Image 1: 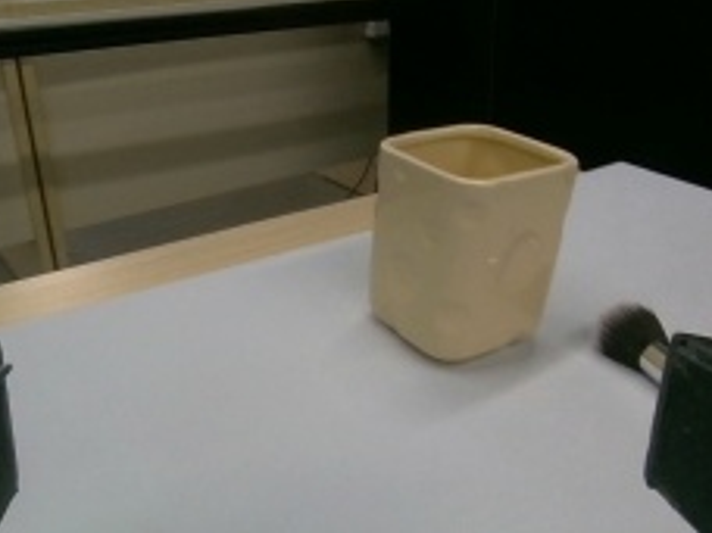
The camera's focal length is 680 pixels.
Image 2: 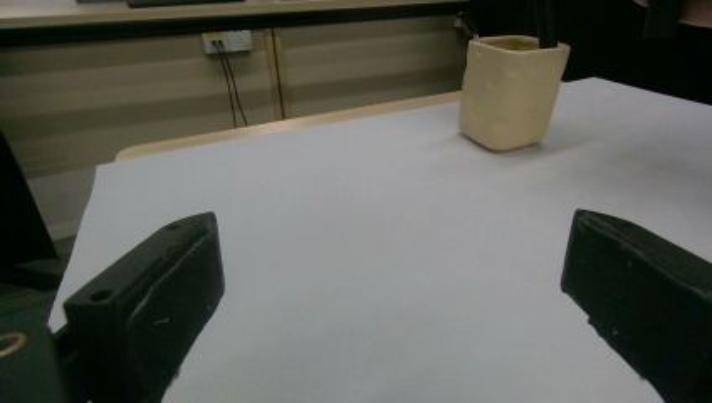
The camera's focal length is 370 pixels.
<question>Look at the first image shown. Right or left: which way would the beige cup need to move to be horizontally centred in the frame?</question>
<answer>left</answer>
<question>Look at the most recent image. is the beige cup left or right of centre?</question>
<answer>right</answer>
